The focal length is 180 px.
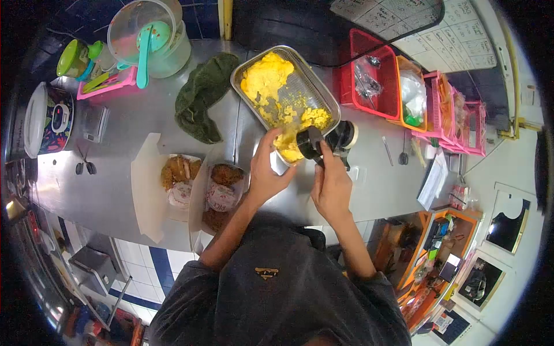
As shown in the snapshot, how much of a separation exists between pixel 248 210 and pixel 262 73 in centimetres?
35.2

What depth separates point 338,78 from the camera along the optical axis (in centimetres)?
51.3

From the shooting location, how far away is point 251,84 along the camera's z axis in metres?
0.43

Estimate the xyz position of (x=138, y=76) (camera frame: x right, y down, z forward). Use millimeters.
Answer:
(-291, -201, 244)

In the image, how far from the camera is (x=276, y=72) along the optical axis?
0.44m

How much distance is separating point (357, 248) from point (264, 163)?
0.28m

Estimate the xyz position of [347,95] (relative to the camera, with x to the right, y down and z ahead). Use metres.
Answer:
(0.214, -0.238, 0.484)

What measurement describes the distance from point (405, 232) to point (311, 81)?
1.59 m

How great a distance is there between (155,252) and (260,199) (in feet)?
5.39

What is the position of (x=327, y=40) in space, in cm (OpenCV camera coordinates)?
(18.3, -48.1, 50.2)

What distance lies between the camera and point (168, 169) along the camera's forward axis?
403mm

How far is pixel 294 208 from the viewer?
556 mm

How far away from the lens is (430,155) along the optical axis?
66.2 centimetres

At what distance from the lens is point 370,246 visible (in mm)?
1715

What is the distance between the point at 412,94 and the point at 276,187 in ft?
2.09

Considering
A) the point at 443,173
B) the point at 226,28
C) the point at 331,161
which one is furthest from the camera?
the point at 443,173

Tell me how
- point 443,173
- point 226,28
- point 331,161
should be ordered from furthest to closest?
point 443,173, point 226,28, point 331,161

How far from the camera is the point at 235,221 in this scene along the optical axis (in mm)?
354

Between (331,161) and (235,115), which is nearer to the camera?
(331,161)

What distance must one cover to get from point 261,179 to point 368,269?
0.32 metres

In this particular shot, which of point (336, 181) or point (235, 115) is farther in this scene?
point (235, 115)

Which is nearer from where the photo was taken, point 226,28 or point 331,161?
point 331,161

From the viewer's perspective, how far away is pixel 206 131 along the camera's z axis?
17.66 inches
